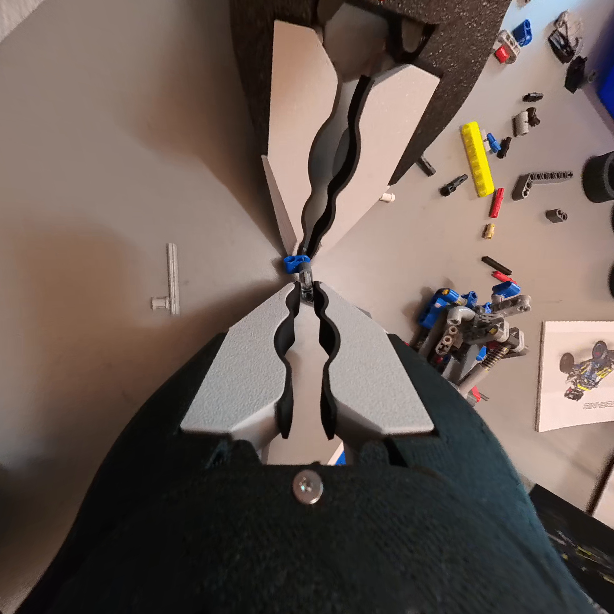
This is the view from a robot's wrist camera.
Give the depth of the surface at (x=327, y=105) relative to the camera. Around 10.1 cm.
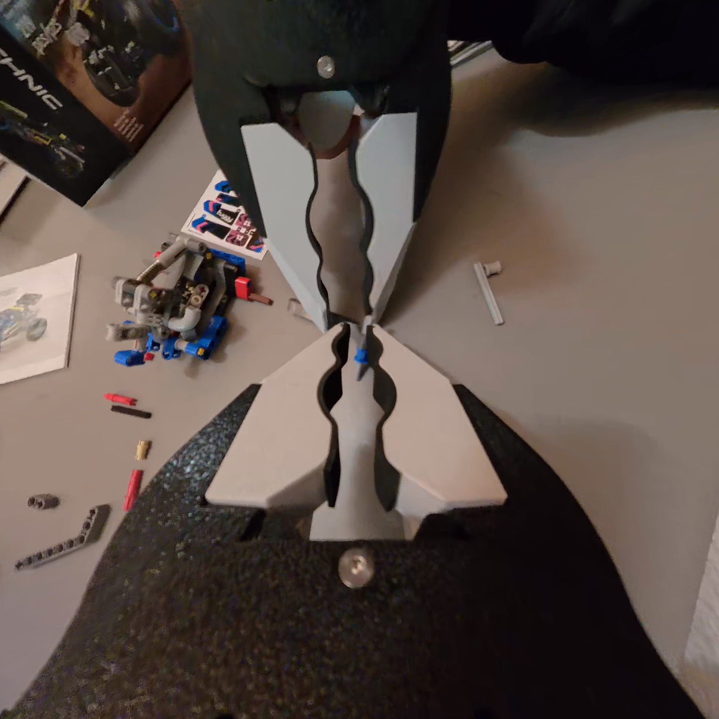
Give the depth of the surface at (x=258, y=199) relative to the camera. Around 12.6 cm.
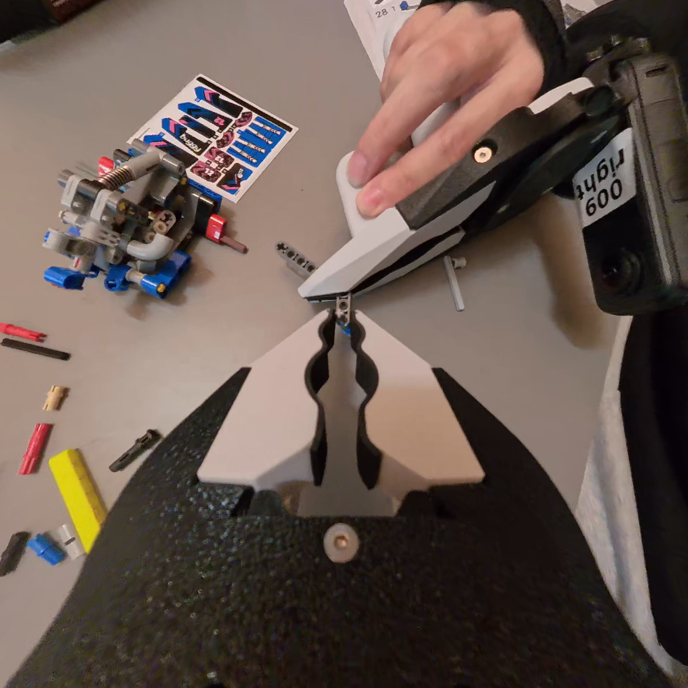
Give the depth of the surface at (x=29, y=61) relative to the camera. Around 19.9 cm.
